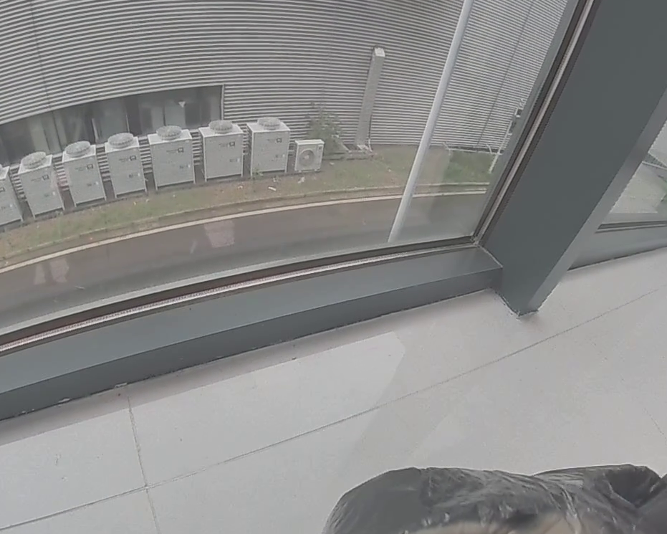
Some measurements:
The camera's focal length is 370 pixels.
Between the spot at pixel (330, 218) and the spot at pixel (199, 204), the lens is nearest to the spot at pixel (199, 204).
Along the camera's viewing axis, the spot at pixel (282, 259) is 22.9 inches out.
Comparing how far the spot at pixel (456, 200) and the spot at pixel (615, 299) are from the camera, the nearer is the spot at pixel (456, 200).
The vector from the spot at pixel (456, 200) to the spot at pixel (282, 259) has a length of 12.9 inches.
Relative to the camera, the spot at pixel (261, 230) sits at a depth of 20.8 inches.
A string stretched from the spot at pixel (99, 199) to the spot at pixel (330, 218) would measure 12.5 inches.
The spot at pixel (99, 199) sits 15.1 inches from the camera.
